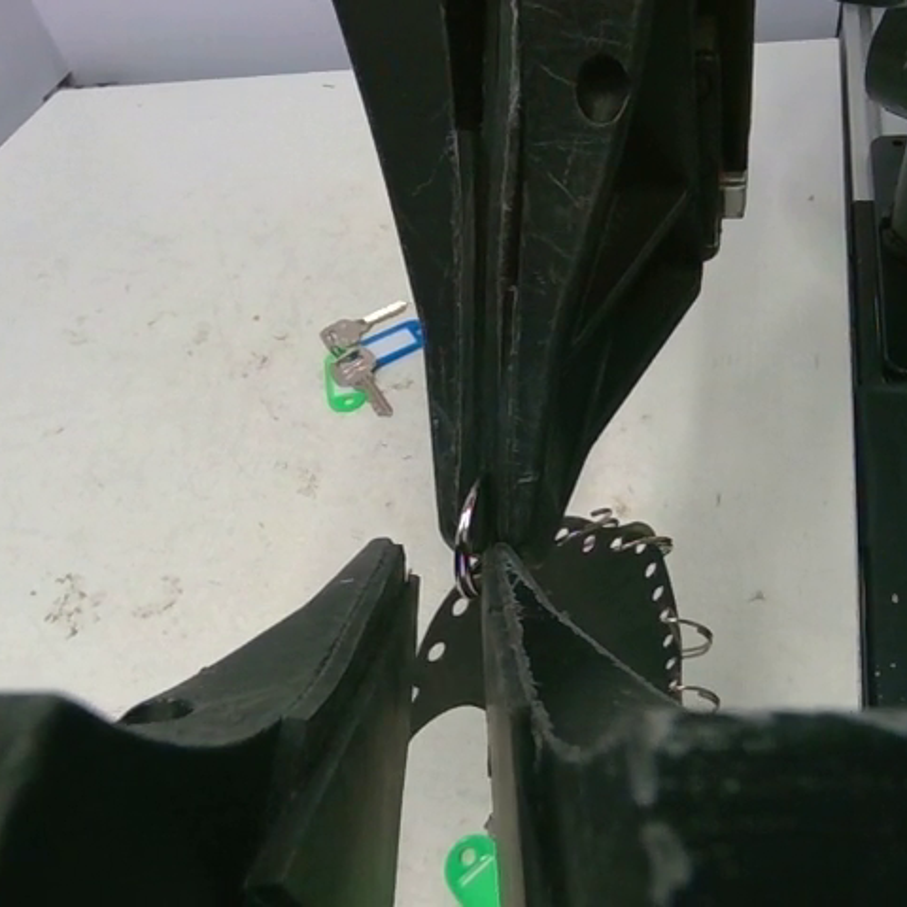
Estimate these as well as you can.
- Suppose someone stood far beyond both objects, looking straight back toward the camera. Which would be nearer to them, the green tag at pixel (471, 860) or the silver key at pixel (354, 367)?
- the silver key
- Raising the minimum range of a depth filter until one of the green tag at pixel (471, 860) or the silver key at pixel (354, 367) is dropped, which goes first?
- the green tag
- Suppose the picture is rotated 360 degrees. Which side of the gripper would the silver key at pixel (354, 367) then be on, left or right?
- left
- To get the silver key at pixel (354, 367) farther from the gripper, should someone slide it right or left in the camera image?
- left
